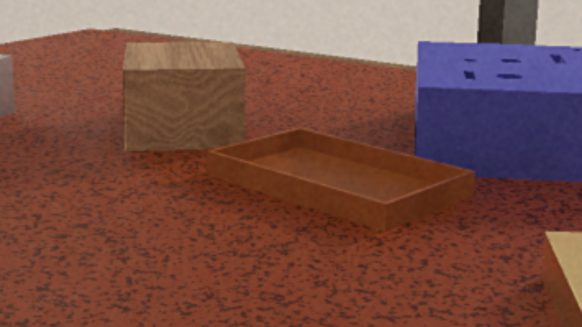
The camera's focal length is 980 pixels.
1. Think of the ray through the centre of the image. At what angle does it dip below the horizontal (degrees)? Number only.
17
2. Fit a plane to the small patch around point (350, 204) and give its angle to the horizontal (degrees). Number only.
89
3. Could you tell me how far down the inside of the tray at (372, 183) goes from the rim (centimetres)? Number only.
1.2
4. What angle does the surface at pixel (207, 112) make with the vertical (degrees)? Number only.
0
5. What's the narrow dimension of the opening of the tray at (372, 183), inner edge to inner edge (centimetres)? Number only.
7.3
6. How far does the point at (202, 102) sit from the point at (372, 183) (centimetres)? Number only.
12.8
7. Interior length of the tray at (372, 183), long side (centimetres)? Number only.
12.6
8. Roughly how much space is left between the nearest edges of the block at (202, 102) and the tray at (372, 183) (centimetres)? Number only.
2.6
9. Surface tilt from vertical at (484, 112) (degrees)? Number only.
0
